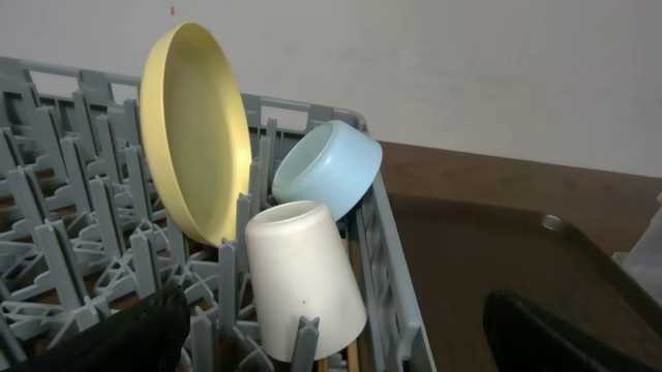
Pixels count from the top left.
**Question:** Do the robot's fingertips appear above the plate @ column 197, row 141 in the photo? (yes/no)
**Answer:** No

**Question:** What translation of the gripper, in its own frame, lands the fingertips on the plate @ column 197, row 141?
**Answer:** Left 12.4 centimeters; down 2.4 centimeters; forward 22.0 centimeters

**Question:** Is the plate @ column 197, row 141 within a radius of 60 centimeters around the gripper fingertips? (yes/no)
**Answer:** Yes

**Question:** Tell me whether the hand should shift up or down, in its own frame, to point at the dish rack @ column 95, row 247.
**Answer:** Down

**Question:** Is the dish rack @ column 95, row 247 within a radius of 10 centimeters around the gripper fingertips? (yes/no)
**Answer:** No

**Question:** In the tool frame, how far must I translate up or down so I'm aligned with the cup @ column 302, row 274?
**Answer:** Down 6.0 centimeters

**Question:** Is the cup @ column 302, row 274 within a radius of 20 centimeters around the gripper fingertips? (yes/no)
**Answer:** Yes

